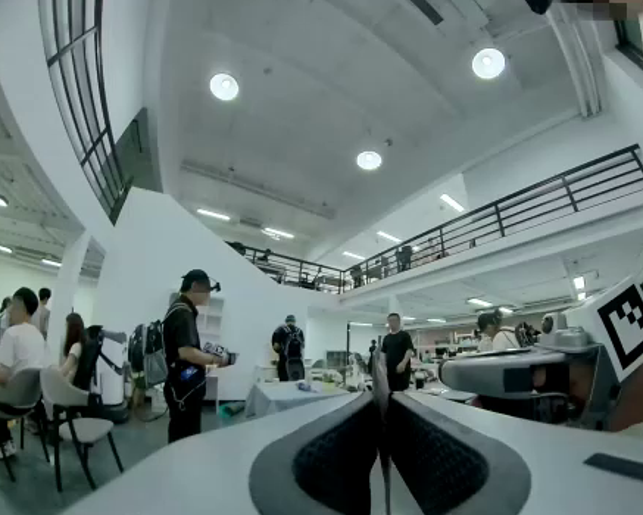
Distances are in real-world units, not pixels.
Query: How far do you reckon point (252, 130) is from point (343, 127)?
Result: 2.53m.
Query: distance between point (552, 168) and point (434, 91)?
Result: 3.19m.
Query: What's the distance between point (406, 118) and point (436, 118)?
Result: 0.76m.
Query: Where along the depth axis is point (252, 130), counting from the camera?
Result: 6.10m.
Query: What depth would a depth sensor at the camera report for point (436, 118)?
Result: 4.84m.
